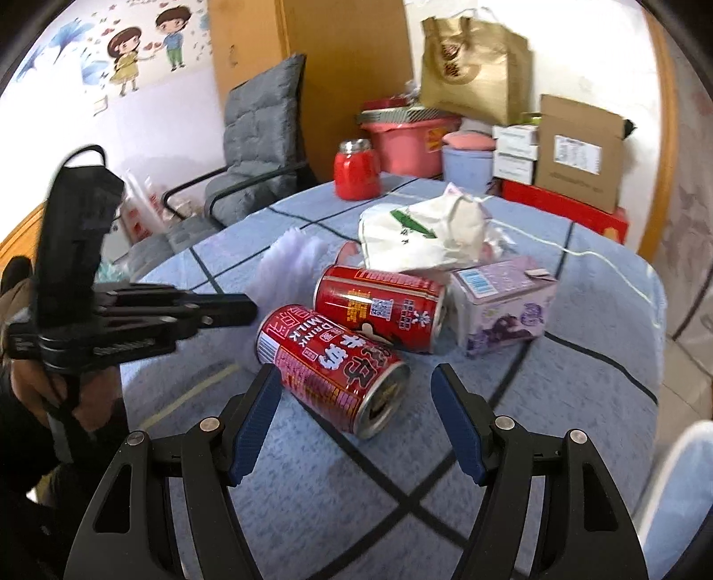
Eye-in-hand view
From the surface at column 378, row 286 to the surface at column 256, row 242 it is 25.3 cm.
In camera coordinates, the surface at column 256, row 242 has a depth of 36.6 cm.
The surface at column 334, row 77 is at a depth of 64.8 cm.
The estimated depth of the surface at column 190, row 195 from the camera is 115.8 cm.
